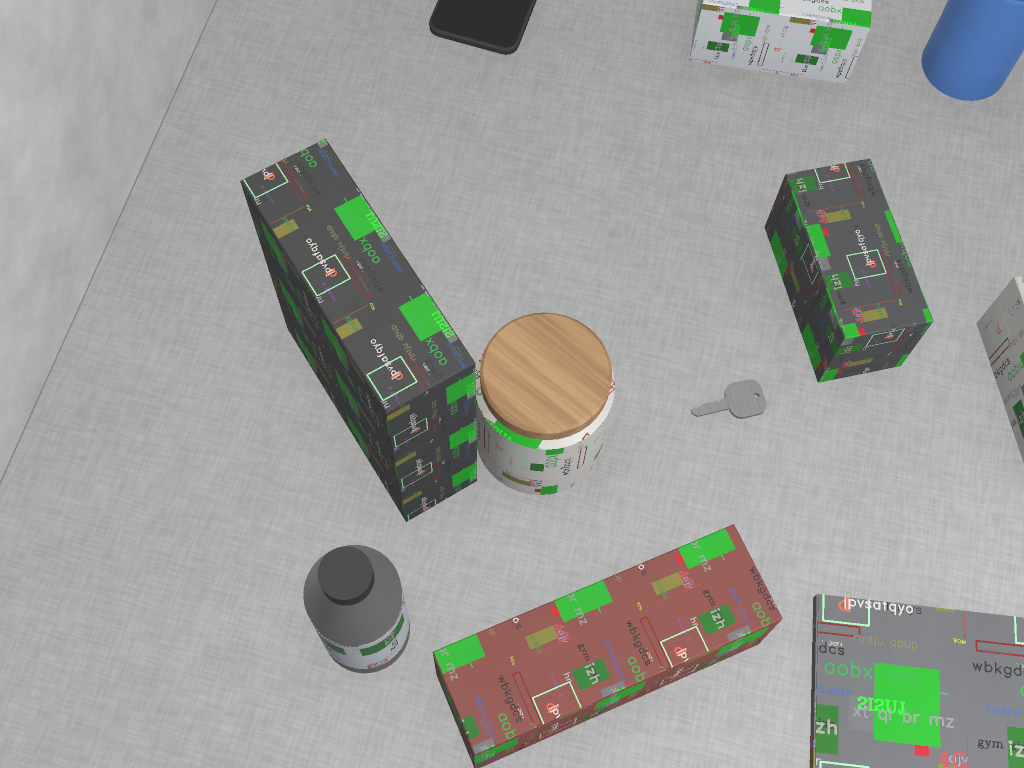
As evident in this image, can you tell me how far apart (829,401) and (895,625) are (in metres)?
0.162

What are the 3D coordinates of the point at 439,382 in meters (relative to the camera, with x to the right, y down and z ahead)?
(-0.039, -0.001, 0.692)

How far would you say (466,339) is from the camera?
3.016 feet

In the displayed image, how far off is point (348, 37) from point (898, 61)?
1.421ft

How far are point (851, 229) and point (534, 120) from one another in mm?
261

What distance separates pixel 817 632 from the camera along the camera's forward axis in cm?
83.2

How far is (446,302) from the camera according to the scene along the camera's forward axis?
36.63 inches

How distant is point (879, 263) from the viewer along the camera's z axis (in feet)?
2.840

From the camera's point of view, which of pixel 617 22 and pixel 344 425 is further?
pixel 617 22

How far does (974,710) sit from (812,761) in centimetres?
10.9

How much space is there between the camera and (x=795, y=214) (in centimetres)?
88.9

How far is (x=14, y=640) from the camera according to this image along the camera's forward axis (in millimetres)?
829

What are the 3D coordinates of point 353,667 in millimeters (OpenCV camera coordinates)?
(-99, 177, 810)

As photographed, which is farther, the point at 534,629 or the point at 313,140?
the point at 313,140

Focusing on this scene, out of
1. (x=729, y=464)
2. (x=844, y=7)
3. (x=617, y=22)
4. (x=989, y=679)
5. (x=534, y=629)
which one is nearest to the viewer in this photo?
(x=534, y=629)

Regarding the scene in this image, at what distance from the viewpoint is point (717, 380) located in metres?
0.911

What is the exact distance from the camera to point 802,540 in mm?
866
